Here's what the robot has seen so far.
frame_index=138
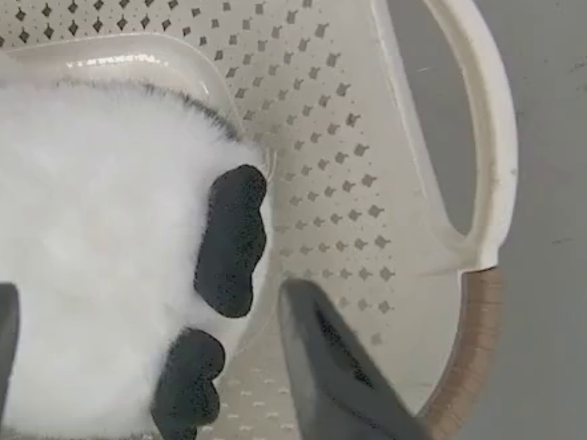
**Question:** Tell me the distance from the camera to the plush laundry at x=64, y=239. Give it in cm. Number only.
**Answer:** 20.9

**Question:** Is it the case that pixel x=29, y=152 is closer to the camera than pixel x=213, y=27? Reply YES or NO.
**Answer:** YES

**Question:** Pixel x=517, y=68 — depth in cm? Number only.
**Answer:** 43.4

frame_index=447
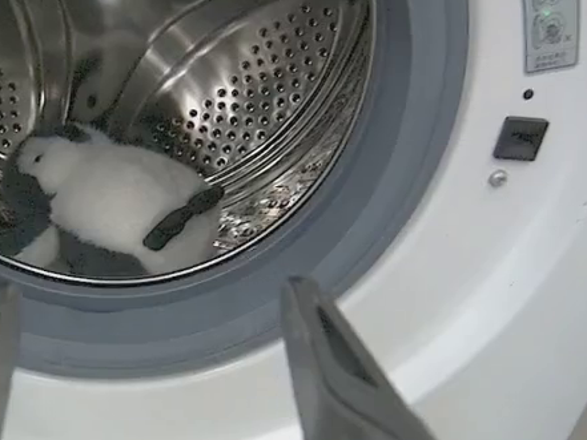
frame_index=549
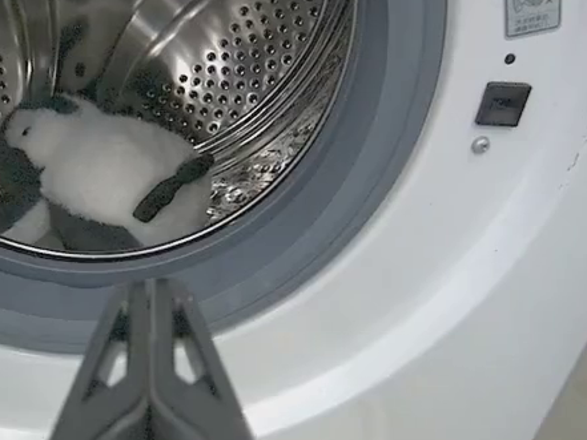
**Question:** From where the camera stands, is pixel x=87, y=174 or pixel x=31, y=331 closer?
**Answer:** pixel x=31, y=331

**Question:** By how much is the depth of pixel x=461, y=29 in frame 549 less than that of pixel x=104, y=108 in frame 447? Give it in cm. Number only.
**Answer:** 36.7

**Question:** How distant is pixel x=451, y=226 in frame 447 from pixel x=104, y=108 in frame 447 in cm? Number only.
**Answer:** 44.9

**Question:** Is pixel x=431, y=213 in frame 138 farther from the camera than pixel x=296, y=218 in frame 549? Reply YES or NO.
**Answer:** NO

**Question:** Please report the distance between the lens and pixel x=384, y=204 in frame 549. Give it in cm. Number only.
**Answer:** 37.1

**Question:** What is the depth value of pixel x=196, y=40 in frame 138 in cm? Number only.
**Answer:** 33.1

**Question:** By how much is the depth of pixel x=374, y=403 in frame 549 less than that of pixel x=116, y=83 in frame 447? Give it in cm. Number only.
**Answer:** 26.7

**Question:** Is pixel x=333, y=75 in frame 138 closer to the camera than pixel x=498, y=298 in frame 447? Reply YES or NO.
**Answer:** YES

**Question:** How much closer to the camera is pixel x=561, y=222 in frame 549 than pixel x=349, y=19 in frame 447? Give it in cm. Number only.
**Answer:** 33.3

